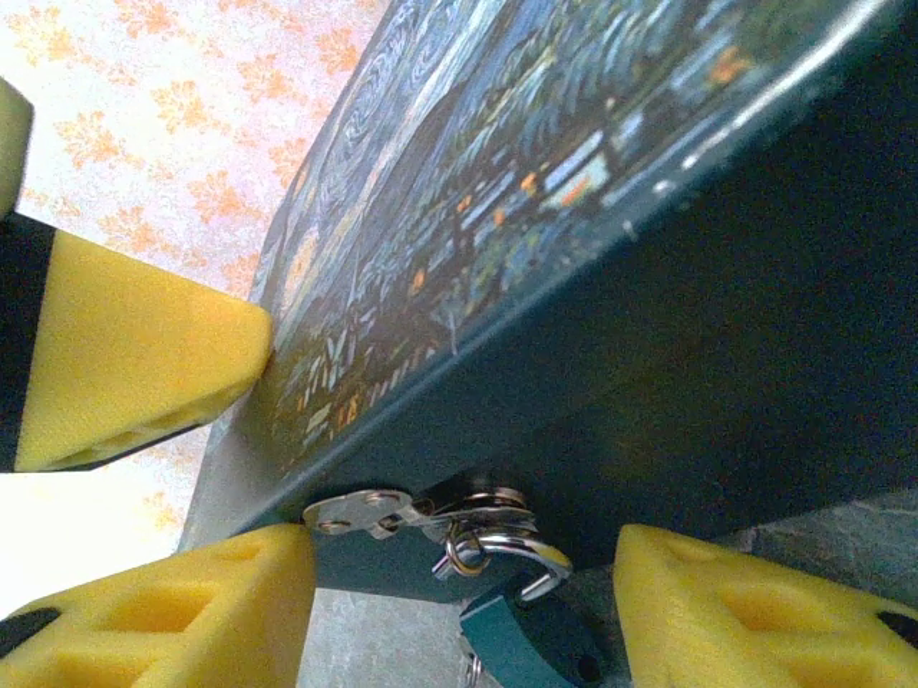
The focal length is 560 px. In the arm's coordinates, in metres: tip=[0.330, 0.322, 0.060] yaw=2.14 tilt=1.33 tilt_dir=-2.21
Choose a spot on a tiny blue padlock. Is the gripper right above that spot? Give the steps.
Tiny blue padlock: pixel (524, 647)
Spot straight below the gripper: (467, 550)
Gap right in the image ≈ -0.014 m, after correcting for the viewing angle (in raw pixels, the point is right of the landing spot)
Gap up in the image ≈ -0.010 m
Image right, in the arm's axes = (cos(yaw), sin(yaw)) = (cos(2.14), sin(2.14)) = (-0.539, 0.842)
Image up, in the arm's axes = (-sin(yaw), cos(yaw)) = (-0.842, -0.539)
Move = gap right · image right + gap up · image up = -0.014 · (-0.539, 0.842) + (-0.010) · (-0.842, -0.539) = (0.016, -0.006) m
Target = tip + move = (0.330, 0.322) + (0.016, -0.006) = (0.346, 0.316) m
Distance to move = √(0.016² + (-0.006)²) = 0.017 m
Lined up (within 0.02 m)? 0.017 < 0.02, so yes
